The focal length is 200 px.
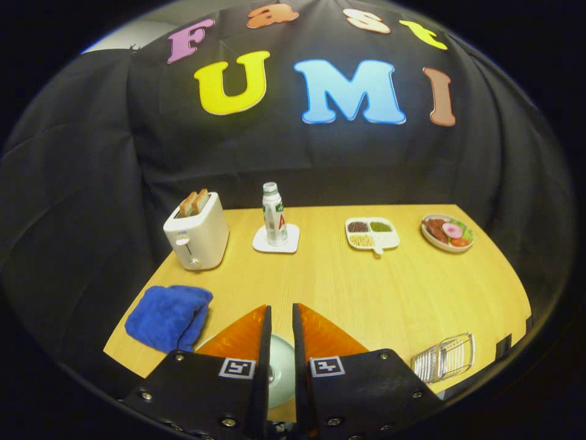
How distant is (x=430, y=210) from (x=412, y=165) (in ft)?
0.850

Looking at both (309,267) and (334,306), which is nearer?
(334,306)

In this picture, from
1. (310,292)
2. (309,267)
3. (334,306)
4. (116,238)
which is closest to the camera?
(334,306)

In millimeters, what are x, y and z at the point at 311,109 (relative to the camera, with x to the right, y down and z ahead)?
(72, -459, 622)

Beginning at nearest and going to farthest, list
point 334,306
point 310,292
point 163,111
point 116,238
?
1. point 334,306
2. point 310,292
3. point 163,111
4. point 116,238

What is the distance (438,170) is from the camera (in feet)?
2.288

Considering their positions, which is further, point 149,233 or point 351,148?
point 149,233

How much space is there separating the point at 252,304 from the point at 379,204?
700 millimetres

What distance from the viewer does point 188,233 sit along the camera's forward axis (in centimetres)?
44.5

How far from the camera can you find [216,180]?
0.807 meters

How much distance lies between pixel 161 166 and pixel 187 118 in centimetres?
29.7

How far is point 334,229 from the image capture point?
690 millimetres

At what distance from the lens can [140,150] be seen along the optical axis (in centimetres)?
71.8

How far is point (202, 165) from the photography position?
2.528ft

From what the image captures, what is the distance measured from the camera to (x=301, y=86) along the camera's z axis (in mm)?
568

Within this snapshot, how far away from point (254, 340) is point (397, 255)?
55.0cm

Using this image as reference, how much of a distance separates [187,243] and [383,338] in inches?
19.97

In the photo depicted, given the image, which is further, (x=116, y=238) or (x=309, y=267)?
(x=116, y=238)

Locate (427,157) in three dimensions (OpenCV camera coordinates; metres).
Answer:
(0.575, -0.311, 0.673)

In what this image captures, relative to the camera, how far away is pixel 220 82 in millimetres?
550

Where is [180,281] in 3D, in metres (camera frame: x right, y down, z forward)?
(-0.311, 0.194, 0.470)

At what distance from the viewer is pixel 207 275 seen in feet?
1.629

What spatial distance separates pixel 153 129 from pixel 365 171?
0.961 metres
